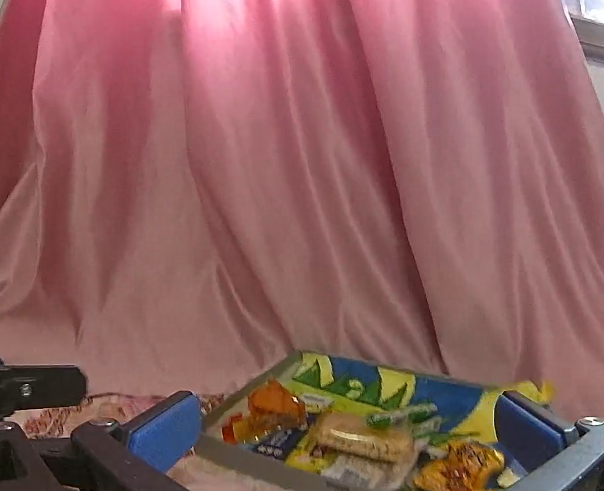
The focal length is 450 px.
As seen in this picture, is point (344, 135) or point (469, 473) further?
point (344, 135)

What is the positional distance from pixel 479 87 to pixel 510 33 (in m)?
0.105

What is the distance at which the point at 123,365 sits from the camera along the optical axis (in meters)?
0.621

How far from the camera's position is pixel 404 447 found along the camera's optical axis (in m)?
0.400

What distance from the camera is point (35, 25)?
1.997ft

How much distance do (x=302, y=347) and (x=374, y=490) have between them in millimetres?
321

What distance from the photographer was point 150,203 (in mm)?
714

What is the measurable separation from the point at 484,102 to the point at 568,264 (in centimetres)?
24.2

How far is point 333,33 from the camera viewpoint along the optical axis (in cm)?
63.5

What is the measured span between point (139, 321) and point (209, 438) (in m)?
0.305

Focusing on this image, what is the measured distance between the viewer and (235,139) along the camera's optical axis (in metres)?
0.607

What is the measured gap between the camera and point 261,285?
64.0cm

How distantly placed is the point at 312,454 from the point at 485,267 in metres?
0.317

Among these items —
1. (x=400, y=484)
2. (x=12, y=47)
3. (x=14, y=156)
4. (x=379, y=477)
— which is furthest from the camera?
(x=14, y=156)

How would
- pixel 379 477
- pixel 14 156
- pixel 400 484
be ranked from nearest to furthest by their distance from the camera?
pixel 400 484 < pixel 379 477 < pixel 14 156

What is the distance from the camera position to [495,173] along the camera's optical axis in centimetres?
55.3

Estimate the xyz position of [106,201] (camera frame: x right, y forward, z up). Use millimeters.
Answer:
(-311, 675, 74)

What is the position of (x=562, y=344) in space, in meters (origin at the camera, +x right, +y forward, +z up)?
(0.335, 0.510, -0.124)

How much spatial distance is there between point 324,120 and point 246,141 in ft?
0.375

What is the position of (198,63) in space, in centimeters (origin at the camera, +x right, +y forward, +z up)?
(-14.8, 59.1, 25.5)

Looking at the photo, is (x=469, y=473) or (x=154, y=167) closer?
(x=469, y=473)

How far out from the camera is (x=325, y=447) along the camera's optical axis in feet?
1.449

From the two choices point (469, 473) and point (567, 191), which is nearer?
point (469, 473)
